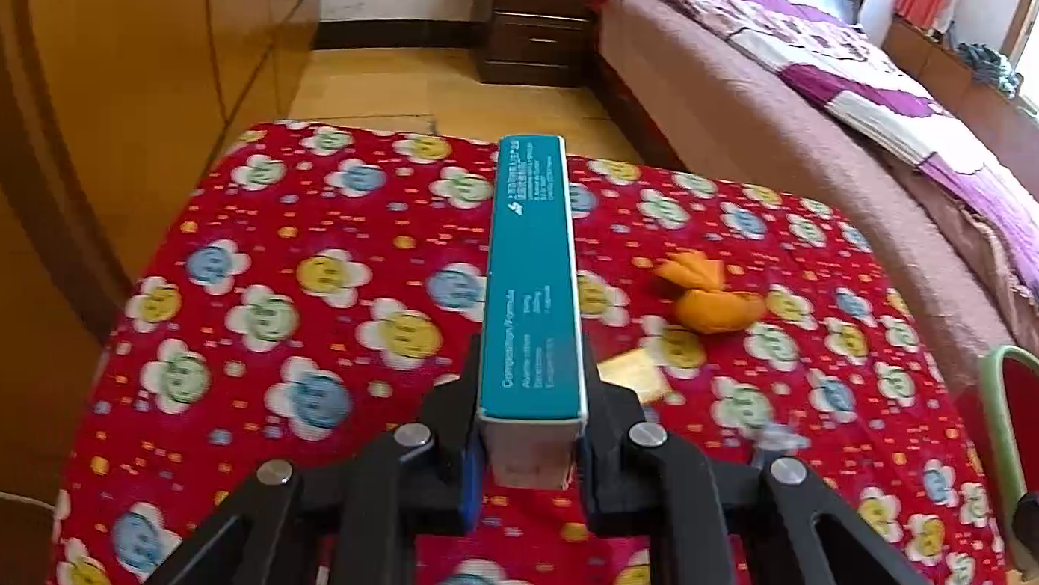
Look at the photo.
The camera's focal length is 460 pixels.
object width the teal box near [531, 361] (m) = 0.018
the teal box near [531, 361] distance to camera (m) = 0.081
